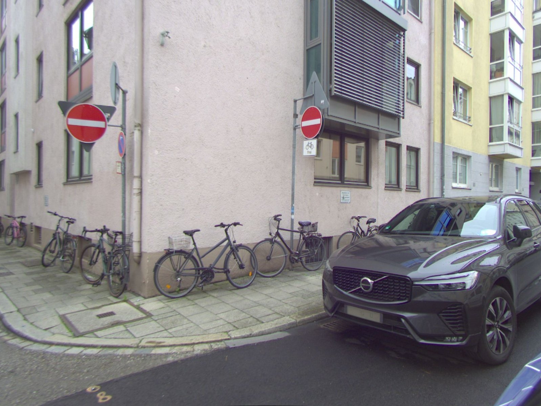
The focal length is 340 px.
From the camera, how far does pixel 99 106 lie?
5366 mm

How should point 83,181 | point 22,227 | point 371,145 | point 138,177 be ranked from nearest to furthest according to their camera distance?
point 138,177 < point 83,181 < point 371,145 < point 22,227

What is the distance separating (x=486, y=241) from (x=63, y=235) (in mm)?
7766

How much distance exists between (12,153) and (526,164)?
2447 centimetres

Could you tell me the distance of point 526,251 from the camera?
12.9ft

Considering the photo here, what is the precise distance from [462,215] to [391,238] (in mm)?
2933

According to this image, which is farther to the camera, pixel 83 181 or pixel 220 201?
pixel 83 181

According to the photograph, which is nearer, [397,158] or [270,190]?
[270,190]

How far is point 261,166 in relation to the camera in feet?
22.0

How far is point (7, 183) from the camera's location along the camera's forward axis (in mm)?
14146

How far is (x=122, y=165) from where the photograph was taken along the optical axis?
538cm

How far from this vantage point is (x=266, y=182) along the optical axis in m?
6.77

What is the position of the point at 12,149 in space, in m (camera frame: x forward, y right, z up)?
(12.48, -9.71, 1.95)

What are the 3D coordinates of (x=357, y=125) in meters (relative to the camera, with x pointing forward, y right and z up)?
(7.84, 2.02, 1.75)

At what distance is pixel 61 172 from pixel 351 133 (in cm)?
755

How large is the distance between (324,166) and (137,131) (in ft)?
15.4

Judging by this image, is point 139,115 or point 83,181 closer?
point 139,115

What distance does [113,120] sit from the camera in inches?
236

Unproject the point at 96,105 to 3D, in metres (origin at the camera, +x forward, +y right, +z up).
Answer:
(5.32, -2.78, 1.51)

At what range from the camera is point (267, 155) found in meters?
6.75

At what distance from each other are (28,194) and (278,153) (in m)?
9.66

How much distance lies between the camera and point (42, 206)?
10.1 meters

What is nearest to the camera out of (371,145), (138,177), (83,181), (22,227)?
(138,177)
